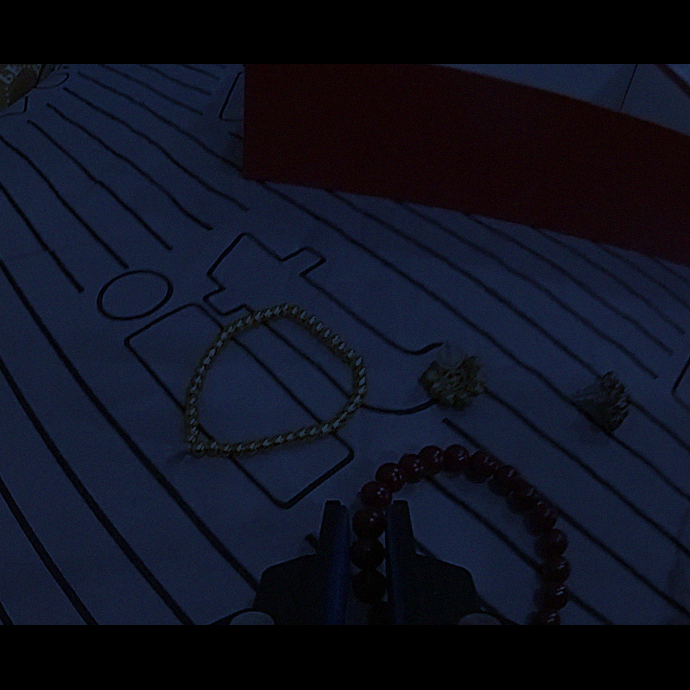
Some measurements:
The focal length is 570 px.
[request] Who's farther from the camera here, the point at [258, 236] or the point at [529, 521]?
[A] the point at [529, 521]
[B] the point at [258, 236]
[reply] [B]
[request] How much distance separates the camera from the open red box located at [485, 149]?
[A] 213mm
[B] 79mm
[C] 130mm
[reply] [A]
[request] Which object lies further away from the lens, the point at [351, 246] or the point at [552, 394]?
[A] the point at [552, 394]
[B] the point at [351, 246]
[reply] [B]
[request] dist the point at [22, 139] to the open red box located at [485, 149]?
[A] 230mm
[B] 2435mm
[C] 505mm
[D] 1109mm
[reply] [A]
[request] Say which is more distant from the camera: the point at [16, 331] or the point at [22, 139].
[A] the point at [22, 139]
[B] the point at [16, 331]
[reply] [A]
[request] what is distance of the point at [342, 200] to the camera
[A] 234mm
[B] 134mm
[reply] [A]
